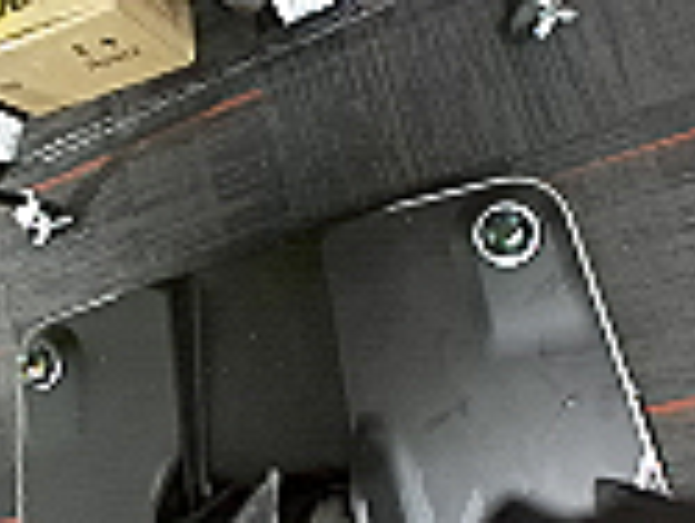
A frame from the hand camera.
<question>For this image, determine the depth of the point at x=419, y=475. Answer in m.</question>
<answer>0.405 metres</answer>
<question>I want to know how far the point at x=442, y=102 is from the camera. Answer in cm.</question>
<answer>70.9 centimetres</answer>
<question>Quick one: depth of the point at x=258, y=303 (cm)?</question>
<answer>54.1 centimetres</answer>
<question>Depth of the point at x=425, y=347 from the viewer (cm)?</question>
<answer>42.4 centimetres</answer>
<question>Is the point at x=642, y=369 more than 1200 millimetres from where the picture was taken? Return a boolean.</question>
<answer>False</answer>
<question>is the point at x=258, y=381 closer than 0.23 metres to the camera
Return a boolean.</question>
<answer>False</answer>
